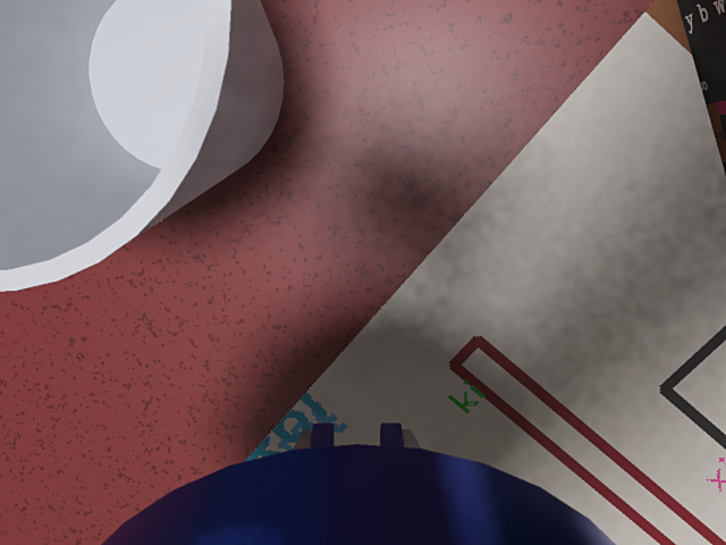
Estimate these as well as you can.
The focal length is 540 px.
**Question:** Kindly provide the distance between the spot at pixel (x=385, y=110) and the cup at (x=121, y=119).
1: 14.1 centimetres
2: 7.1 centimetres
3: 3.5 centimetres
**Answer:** 2

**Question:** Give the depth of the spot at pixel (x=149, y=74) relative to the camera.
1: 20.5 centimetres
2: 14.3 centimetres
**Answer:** 2

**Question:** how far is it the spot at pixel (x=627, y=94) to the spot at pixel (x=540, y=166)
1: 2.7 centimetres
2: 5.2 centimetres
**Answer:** 1

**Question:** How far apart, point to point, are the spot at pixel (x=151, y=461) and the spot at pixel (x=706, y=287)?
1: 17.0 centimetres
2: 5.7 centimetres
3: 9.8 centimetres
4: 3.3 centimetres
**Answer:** 1

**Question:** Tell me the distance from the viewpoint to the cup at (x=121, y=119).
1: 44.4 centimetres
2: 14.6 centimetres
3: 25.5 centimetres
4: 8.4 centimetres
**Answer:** 2

